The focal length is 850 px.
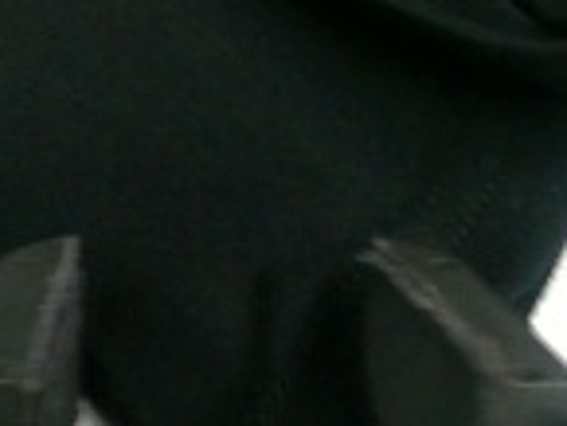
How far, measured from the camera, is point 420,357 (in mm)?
84

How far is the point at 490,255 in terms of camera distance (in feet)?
0.387

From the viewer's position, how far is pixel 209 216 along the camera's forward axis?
121 mm

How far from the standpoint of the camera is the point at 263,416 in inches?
4.20

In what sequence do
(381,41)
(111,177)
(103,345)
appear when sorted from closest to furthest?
(103,345) → (111,177) → (381,41)

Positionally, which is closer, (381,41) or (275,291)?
(275,291)

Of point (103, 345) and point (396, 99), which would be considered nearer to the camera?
point (103, 345)

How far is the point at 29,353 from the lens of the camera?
7.0cm

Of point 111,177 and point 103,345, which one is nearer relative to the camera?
point 103,345

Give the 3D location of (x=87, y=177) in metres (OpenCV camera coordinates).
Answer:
(-0.029, -0.005, 0.122)

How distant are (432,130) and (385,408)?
2.22 inches

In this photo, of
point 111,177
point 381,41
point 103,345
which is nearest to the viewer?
point 103,345

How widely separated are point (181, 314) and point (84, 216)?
2.1cm

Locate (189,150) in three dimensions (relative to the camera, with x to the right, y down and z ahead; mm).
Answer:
(-14, -9, 126)

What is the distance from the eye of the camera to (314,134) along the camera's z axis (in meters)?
0.132

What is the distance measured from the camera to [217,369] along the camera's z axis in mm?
110

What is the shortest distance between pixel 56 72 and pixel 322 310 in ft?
0.194

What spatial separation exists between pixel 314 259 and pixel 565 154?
0.158 feet

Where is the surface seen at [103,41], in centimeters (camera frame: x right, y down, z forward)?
(-2.9, -2.8, 13.5)

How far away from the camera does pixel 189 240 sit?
119 millimetres

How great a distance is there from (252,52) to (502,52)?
3.7 centimetres

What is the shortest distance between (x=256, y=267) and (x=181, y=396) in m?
0.020

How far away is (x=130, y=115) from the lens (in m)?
0.128
